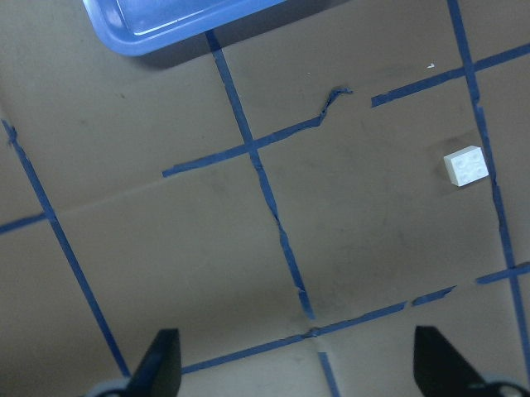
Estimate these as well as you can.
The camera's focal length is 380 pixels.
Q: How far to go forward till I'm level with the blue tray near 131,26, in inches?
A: 9.9
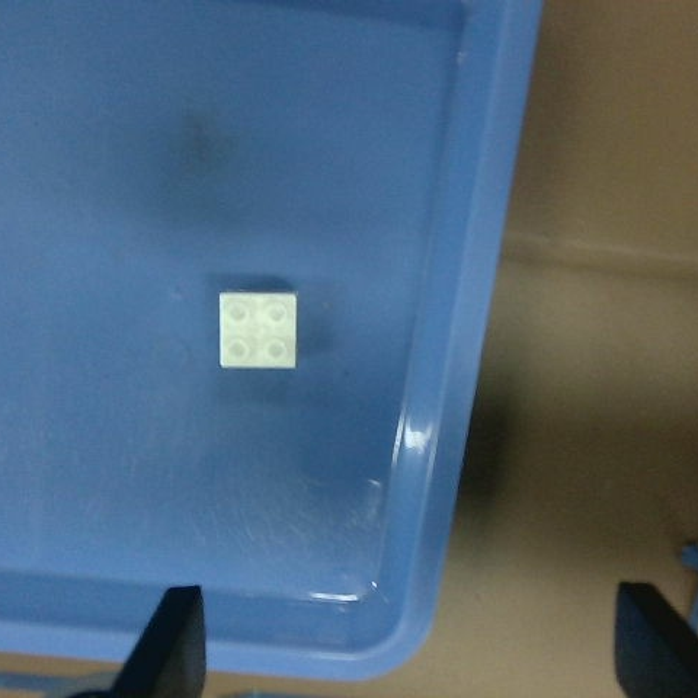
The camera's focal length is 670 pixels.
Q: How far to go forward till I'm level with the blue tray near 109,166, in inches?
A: 6.6
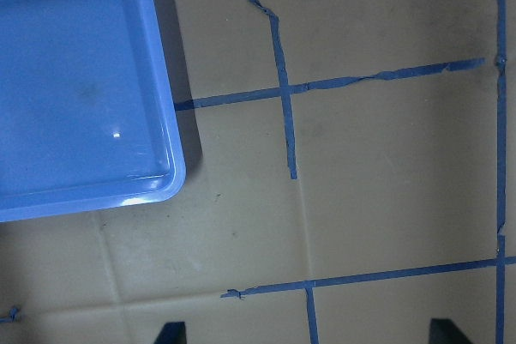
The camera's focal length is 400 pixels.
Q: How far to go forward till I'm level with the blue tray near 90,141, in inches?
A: 12.2
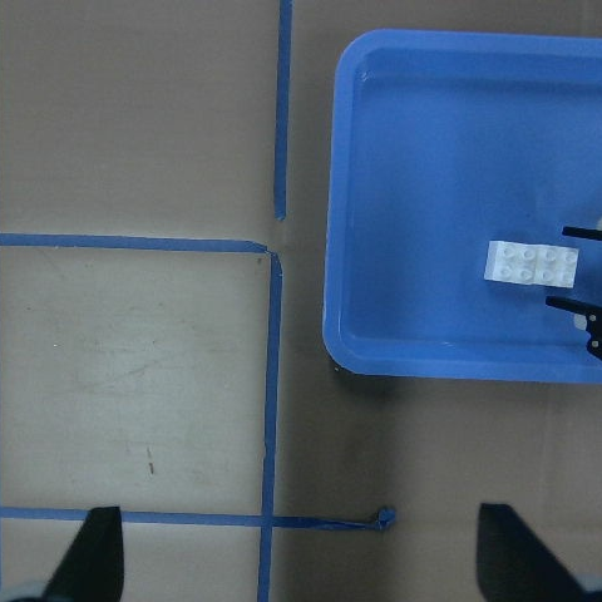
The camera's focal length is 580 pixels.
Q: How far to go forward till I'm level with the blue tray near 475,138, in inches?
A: 13.0
